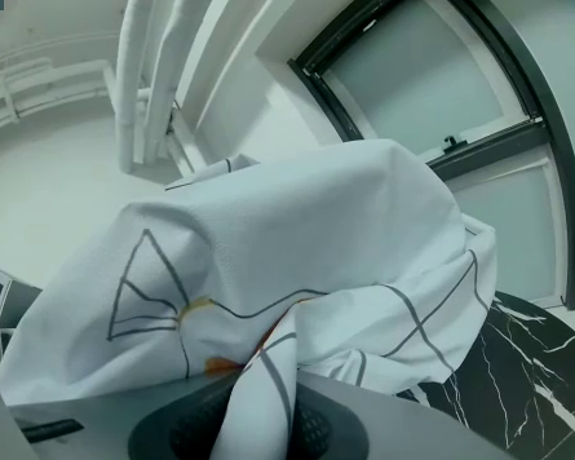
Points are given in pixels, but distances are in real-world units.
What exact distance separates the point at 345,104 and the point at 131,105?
113.2 cm

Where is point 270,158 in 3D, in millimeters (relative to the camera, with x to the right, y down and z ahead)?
(-81, -375, 1010)

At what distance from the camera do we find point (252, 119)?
38.71 inches

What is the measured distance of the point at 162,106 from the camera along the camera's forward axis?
929 mm

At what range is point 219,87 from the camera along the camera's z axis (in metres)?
1.020

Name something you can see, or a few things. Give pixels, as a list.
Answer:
- tablecloth (269,270)

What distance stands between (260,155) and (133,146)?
2.993 feet

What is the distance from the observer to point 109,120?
3.973 feet

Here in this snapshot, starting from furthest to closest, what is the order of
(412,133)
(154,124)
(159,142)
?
(159,142)
(154,124)
(412,133)

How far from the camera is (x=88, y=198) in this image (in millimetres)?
968

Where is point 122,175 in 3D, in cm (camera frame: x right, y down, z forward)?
(-123.0, -47.5, 117.8)

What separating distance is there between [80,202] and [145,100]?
0.840 m

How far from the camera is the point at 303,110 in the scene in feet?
2.781

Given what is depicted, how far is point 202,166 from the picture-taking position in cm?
111.3

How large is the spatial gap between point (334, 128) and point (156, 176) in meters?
1.325

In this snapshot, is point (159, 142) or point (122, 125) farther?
point (159, 142)

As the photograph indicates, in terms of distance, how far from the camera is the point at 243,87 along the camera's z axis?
92.9cm

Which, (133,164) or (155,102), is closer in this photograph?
(155,102)
